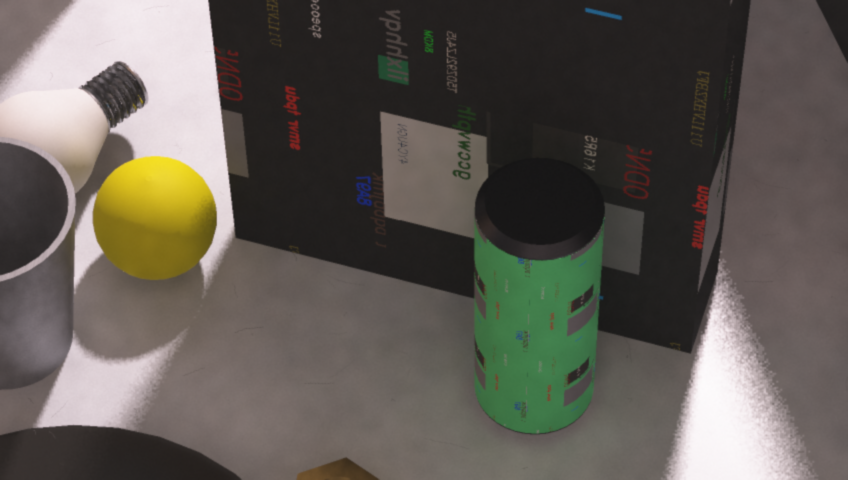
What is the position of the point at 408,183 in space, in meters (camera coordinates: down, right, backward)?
(-0.025, -0.007, -1.145)

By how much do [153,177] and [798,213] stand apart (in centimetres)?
30.3

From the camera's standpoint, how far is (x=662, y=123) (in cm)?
106.0

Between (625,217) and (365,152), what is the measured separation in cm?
11.8

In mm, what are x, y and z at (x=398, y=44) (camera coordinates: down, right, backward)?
(-81, -11, -1075)

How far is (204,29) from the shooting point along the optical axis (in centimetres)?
130.3

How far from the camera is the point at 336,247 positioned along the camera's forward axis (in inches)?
47.21

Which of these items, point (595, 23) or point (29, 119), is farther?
point (29, 119)

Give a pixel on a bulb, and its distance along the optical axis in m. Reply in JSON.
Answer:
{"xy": [75, 117], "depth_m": 1.207}

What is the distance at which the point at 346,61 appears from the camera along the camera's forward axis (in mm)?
1094

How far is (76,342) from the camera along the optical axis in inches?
46.63

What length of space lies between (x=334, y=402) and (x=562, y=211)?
6.53 inches

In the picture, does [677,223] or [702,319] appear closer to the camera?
[677,223]

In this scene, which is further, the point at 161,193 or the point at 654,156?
the point at 161,193

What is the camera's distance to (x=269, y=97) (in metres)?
1.130

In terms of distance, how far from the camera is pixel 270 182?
1.177 meters

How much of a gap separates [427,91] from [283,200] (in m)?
0.121

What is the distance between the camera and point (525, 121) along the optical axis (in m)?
1.087
